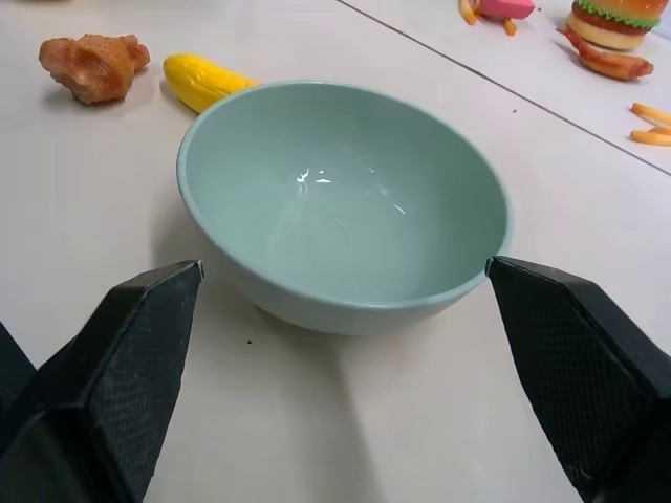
Who is nearer to the camera, the surface at (467, 92) or the surface at (449, 384)?
A: the surface at (467, 92)
B: the surface at (449, 384)
B: the surface at (449, 384)
Distance of the surface at (424, 159) from camera < 30 cm?
A: No
B: Yes
B: Yes
How far are the surface at (574, 342) and the surface at (129, 42) from each other?
A: 44.6 cm
B: 29.3 cm
B: 29.3 cm
Looking at this photo, what's the depth of the surface at (129, 42)?
A: 25.9 cm
B: 10.7 cm
C: 16.6 cm
D: 6.9 cm
A: 25.9 cm
Estimate how far from the lens the surface at (282, 123) is.
A: 20.2 cm
B: 11.1 cm
A: 20.2 cm
What's the camera's distance to the surface at (287, 294)?
A: 19.2 cm
B: 12.8 cm
C: 8.5 cm
D: 5.7 cm
B: 12.8 cm
what is distance of the surface at (574, 342) to the camera
A: 6.9 cm
B: 4.2 cm
A: 6.9 cm
